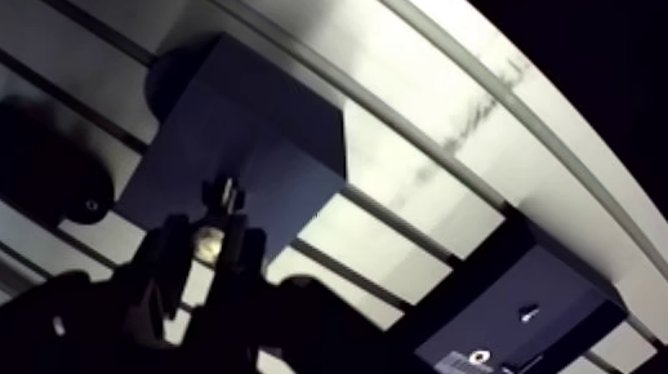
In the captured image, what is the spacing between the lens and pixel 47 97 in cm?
25.1

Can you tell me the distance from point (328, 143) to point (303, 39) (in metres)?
0.06

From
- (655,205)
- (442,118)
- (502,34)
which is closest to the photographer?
(502,34)

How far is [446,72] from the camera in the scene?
248mm

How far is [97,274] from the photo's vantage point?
0.32m

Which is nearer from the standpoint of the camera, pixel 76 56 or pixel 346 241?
pixel 76 56

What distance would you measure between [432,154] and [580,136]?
0.302 feet

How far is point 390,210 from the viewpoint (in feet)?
0.99

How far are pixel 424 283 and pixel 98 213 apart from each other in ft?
0.71

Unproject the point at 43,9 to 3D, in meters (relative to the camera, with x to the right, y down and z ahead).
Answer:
(-0.157, -0.098, 0.223)

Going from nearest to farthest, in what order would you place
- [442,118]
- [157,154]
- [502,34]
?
1. [157,154]
2. [502,34]
3. [442,118]

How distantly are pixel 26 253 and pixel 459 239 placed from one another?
308 millimetres

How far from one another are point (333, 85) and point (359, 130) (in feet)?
0.10

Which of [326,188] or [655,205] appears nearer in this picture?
[326,188]

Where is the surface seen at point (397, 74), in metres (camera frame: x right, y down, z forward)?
(0.033, -0.058, 0.248)

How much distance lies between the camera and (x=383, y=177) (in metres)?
0.28

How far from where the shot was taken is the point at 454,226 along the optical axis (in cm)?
30.0

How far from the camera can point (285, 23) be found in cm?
23.3

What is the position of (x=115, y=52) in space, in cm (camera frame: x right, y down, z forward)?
(-11.6, -7.3, 23.9)

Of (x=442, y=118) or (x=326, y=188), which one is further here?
(x=442, y=118)

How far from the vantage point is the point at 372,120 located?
26.2cm

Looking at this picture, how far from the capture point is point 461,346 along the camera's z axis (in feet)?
1.16

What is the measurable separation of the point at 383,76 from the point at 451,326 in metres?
0.19
